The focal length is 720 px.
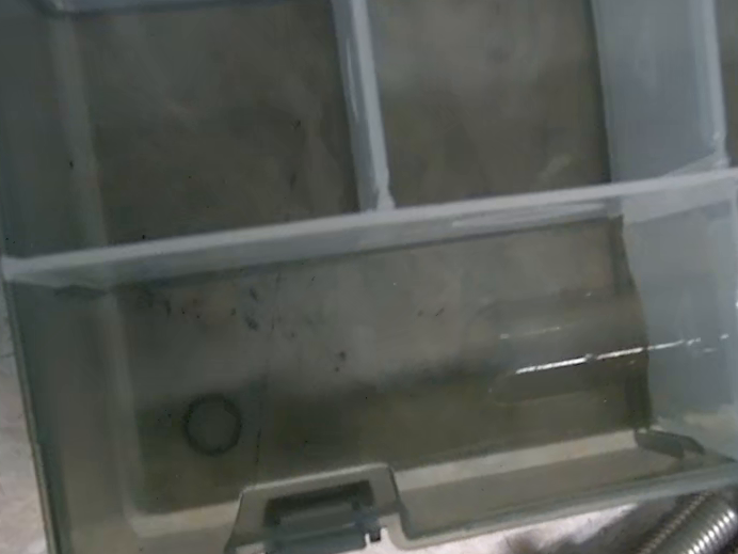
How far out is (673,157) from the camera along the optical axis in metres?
0.167

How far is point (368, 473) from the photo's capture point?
19.1 centimetres

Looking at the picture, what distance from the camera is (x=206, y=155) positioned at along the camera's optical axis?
0.199 meters

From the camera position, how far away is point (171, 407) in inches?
7.62

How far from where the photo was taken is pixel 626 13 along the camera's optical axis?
0.620 ft

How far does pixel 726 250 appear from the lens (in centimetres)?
15.0

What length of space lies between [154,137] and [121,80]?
15 mm

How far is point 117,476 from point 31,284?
0.057 m

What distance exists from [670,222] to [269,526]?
0.378ft

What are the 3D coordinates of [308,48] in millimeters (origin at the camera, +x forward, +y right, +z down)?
(202, -15, -55)

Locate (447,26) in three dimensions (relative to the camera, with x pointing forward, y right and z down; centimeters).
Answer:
(20.5, 2.2, -6.3)

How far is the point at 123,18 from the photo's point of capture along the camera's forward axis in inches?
7.86

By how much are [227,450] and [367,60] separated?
0.337 ft

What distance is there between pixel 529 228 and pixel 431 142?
3.5cm

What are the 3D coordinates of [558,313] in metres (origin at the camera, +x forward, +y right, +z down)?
(0.202, 0.054, 0.011)

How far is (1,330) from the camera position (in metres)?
0.195

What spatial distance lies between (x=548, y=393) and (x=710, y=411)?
0.046 metres

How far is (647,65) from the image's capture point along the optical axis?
0.586 ft
